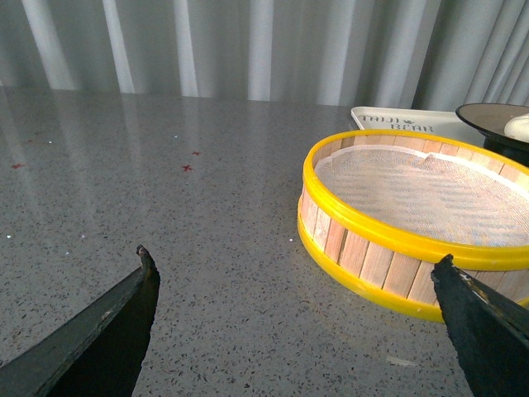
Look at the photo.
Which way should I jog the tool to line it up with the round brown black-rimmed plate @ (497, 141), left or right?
right
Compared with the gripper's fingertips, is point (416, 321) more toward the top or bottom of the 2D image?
Bottom.
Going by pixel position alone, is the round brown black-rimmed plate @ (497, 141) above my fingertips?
Yes.
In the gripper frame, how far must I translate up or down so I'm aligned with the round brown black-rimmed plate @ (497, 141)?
6.6cm down.
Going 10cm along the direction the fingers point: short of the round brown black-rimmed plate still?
Yes.
